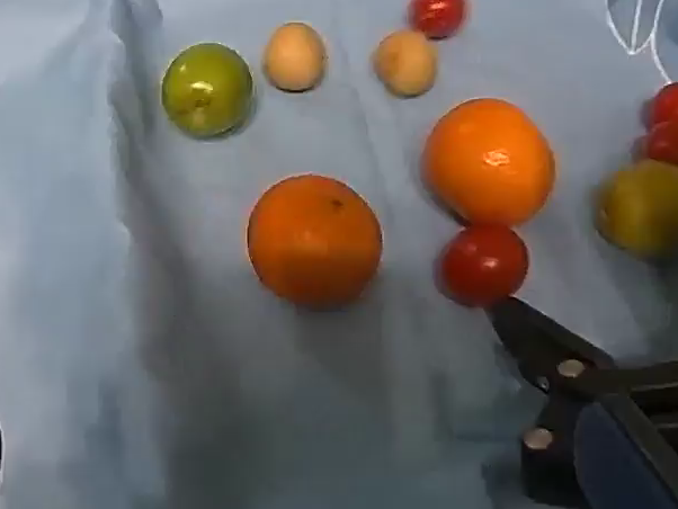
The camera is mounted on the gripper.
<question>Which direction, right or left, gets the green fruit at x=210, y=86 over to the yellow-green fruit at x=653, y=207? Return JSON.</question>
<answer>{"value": "right"}</answer>
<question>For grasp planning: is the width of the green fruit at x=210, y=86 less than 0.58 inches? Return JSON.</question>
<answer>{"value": false}</answer>
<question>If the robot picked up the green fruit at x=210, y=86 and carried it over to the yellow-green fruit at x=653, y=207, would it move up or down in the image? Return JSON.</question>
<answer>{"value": "down"}</answer>
